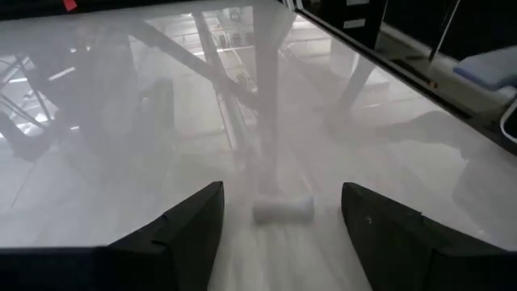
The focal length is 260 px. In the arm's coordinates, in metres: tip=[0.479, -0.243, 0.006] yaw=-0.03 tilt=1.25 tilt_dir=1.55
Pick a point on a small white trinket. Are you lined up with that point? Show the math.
Small white trinket: at (283, 209)
Spot straight below the gripper: (284, 197)
Gap right in the picture ≈ -0.001 m
Gap up in the picture ≈ -0.006 m
Picture right, in the arm's axes = (cos(yaw), sin(yaw)) = (cos(-0.03), sin(-0.03)) = (1.000, -0.030)
Picture up, in the arm's axes = (-sin(yaw), cos(yaw)) = (0.030, 1.000)
Move = gap right × picture right + gap up × picture up = -0.001 × (1.000, -0.030) + (-0.006) × (0.030, 1.000) = (-0.001, -0.006) m
Goal = tip + move = (0.479, -0.243) + (-0.001, -0.006) = (0.478, -0.249) m
Distance to move = √((-0.001)² + (-0.006)²) = 0.006 m
Lined up (within 0.02 m)? 0.006 < 0.02, so yes
